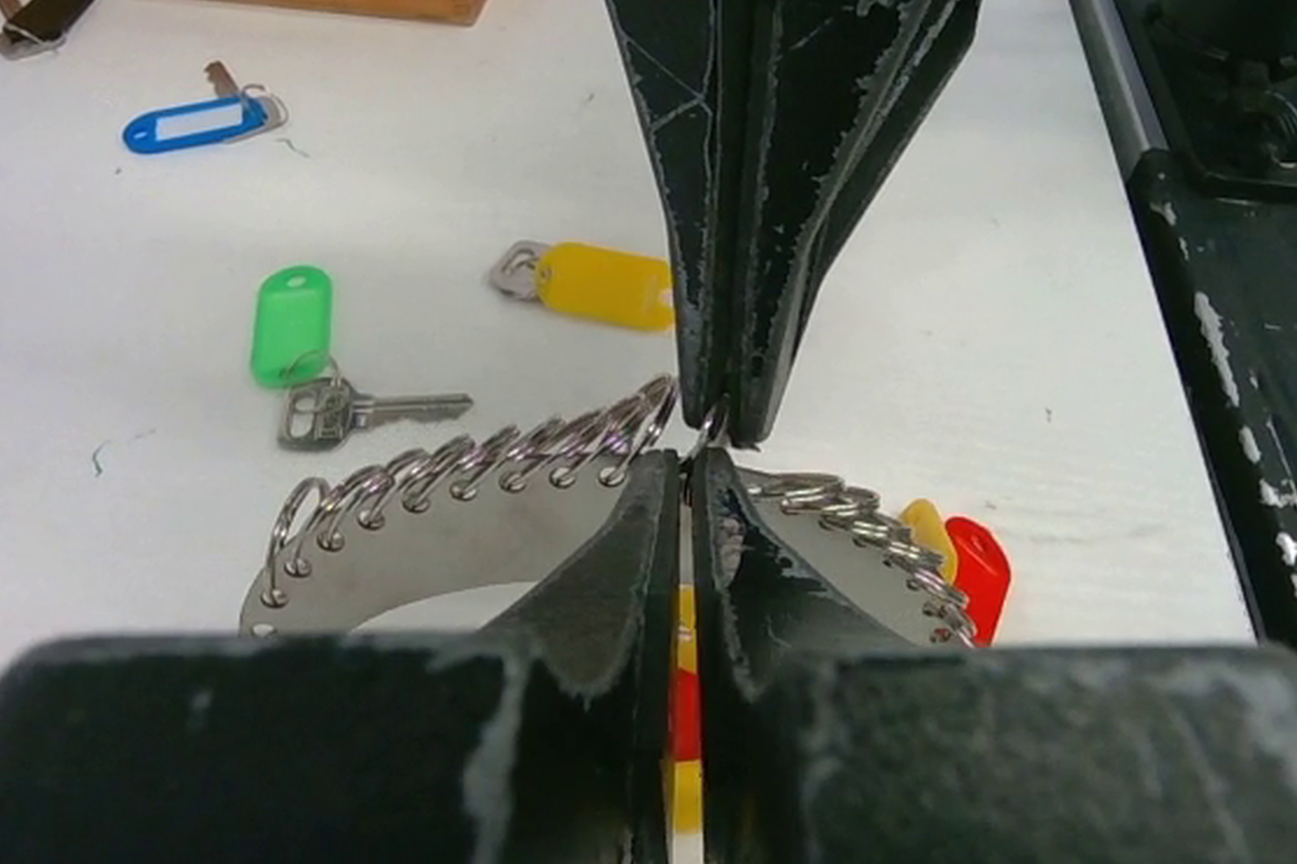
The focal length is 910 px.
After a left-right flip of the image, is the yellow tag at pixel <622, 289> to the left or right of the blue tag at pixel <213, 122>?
left
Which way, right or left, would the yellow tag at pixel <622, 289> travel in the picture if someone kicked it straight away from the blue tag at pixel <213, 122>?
right
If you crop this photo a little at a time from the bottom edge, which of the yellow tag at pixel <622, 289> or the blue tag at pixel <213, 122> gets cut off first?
the yellow tag
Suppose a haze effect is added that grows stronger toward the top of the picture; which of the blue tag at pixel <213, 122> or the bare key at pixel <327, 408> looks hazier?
the blue tag
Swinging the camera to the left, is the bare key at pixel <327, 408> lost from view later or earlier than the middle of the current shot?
later
